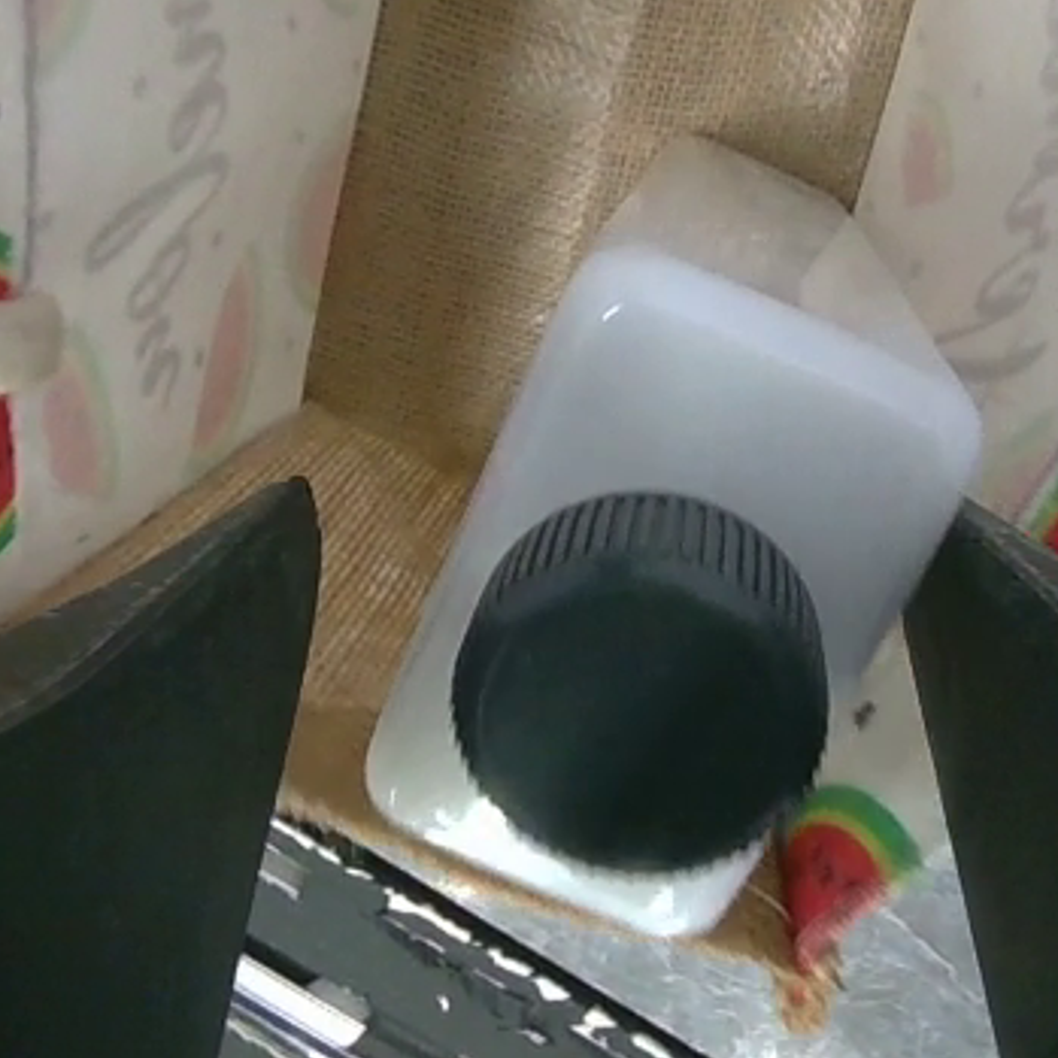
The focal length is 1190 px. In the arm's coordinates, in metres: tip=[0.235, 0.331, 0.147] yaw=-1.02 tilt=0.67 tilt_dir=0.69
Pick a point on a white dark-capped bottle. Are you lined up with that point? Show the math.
White dark-capped bottle: at (716, 453)
Where the gripper would land, going straight down: (603, 522)
Error right in the image ≈ 0.014 m
Error up in the image ≈ 0.017 m
Image right, in the arm's axes = (cos(yaw), sin(yaw)) = (cos(-1.02), sin(-1.02)) = (0.523, -0.852)
Image up, in the arm's axes = (-sin(yaw), cos(yaw)) = (0.852, 0.523)
Move = error right × image right + error up × image up = 0.014 × (0.523, -0.852) + 0.017 × (0.852, 0.523) = (0.022, -0.003) m
Goal = tip + move = (0.235, 0.331) + (0.022, -0.003) = (0.257, 0.328) m
Length of the move = √(0.022² + (-0.003)²) = 0.022 m
Lined up (within 0.02 m)? 0.022 ≥ 0.02, so no
